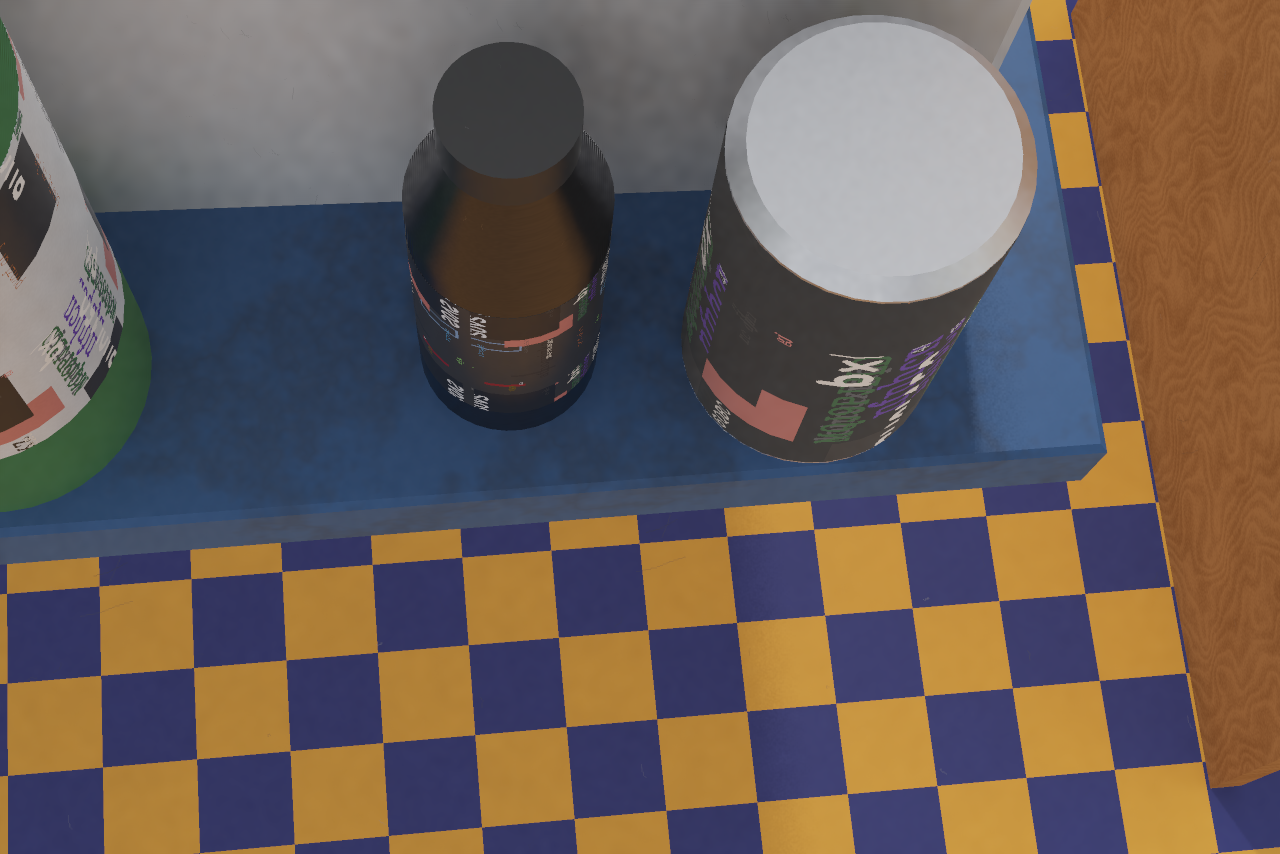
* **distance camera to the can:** 41.6 cm
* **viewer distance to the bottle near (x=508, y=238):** 42.2 cm
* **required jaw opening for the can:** 6.3 cm
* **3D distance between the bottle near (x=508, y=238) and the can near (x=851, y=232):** 7.1 cm
